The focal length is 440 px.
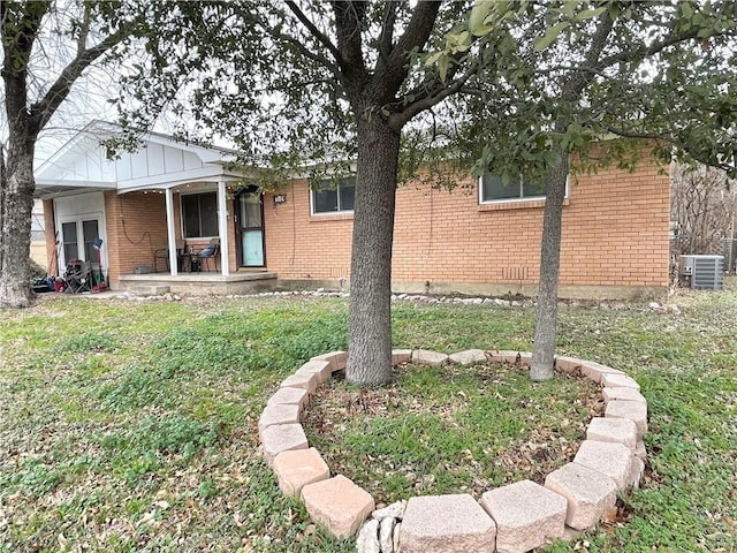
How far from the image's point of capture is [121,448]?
2.62 metres

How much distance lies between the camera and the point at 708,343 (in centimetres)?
435

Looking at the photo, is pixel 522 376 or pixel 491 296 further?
pixel 491 296

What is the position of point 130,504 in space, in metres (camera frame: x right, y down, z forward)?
(-1.17, 1.12, 2.14)

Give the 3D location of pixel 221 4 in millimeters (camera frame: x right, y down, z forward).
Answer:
(-1122, -2082, 3326)

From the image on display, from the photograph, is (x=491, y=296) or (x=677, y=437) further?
(x=491, y=296)

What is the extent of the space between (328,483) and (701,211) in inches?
460

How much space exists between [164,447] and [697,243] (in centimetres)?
1189

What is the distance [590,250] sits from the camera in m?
6.96

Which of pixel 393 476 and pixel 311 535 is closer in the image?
pixel 311 535

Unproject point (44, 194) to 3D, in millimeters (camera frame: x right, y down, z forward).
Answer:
(-9631, -2446, 12930)

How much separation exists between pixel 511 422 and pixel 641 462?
0.67m

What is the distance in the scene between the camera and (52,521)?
6.77ft

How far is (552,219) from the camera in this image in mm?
3131

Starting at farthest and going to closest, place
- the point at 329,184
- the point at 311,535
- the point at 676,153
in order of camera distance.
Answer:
the point at 329,184 > the point at 676,153 > the point at 311,535

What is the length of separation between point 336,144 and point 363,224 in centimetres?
190

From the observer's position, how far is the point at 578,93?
9.55 ft

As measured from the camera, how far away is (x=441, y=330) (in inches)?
197

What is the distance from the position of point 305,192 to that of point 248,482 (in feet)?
27.0

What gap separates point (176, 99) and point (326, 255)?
5.59 metres

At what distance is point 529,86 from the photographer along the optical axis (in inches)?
91.7

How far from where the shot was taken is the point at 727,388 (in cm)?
321

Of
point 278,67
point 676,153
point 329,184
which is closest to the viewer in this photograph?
point 676,153
